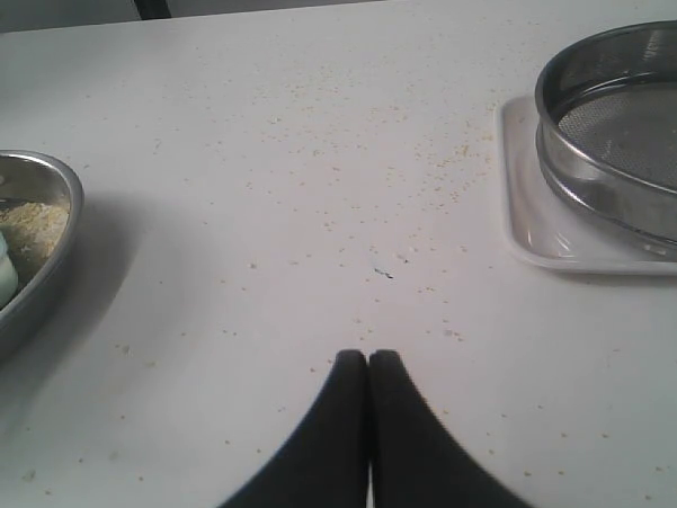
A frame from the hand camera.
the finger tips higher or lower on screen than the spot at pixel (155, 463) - Higher.
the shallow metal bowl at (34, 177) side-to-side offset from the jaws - Left: 229 millimetres.
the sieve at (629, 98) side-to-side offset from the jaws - Right: 196 millimetres.
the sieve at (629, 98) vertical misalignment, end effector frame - Up: 27 millimetres.
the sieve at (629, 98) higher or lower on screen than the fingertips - Higher.
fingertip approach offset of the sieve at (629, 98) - 321 millimetres.
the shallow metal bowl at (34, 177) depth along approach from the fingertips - 284 millimetres.
